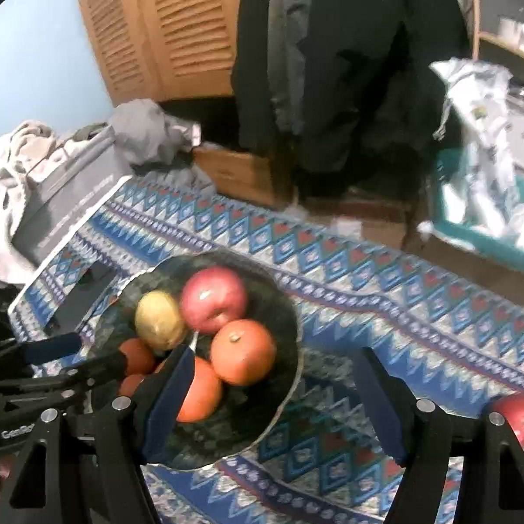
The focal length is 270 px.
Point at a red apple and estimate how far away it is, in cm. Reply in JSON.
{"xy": [214, 296], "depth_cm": 26.0}
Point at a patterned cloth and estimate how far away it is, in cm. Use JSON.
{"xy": [311, 495], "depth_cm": 17.5}
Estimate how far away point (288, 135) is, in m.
0.549
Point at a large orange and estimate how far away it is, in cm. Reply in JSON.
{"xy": [243, 349], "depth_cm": 23.3}
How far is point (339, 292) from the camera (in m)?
0.303
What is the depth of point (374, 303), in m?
0.261
